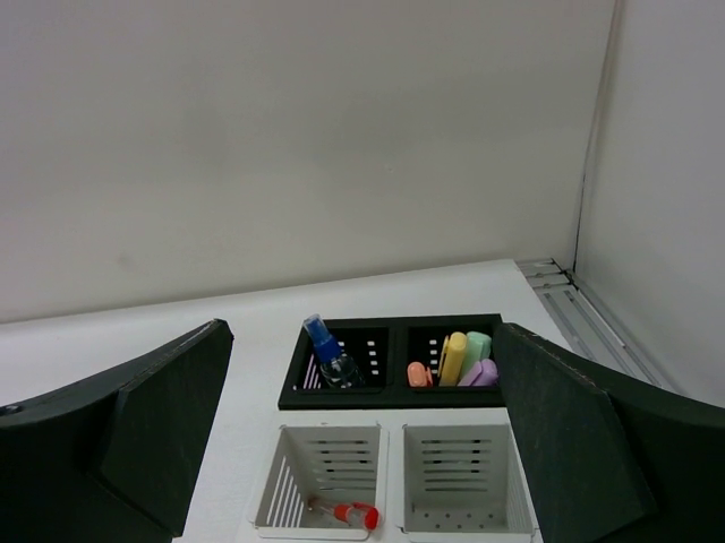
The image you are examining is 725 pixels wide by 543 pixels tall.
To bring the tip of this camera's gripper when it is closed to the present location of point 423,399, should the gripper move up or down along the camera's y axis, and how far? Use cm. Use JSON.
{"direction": "down", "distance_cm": 7.7}

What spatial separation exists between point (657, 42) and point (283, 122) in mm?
437

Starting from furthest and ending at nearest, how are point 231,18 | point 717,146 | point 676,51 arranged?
1. point 231,18
2. point 676,51
3. point 717,146

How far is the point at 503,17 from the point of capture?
1.736 feet

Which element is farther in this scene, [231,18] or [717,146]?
[231,18]

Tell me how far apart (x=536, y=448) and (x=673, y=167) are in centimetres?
49.8

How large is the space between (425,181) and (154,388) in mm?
581

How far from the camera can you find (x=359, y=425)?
321 mm

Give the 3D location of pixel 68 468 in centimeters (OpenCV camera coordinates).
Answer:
(-4.6, 3.2, 7.0)

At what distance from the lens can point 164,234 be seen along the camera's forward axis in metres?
0.661

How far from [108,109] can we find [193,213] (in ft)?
0.550

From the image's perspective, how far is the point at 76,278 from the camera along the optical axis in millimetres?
695

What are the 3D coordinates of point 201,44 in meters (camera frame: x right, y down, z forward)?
(-0.187, -0.267, 0.525)

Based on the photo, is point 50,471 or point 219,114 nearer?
point 50,471

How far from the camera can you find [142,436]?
9.3 cm

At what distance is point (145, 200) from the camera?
62.9cm

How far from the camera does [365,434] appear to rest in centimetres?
32.4

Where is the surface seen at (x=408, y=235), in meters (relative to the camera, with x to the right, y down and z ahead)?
(0.076, -0.052, 0.688)

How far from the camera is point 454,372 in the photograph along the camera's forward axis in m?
0.377

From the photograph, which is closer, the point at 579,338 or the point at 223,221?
the point at 579,338

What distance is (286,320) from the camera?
647mm

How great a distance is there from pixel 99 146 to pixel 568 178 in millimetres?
654

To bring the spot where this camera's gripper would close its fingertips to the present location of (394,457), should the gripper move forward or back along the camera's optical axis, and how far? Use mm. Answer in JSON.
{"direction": "forward", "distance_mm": 148}

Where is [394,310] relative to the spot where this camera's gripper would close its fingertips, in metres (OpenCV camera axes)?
(0.051, 0.037, 0.488)

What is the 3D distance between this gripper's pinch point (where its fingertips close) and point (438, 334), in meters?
0.271

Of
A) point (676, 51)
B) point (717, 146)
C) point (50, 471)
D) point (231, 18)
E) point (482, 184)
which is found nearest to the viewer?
point (50, 471)

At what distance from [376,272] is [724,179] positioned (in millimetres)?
448
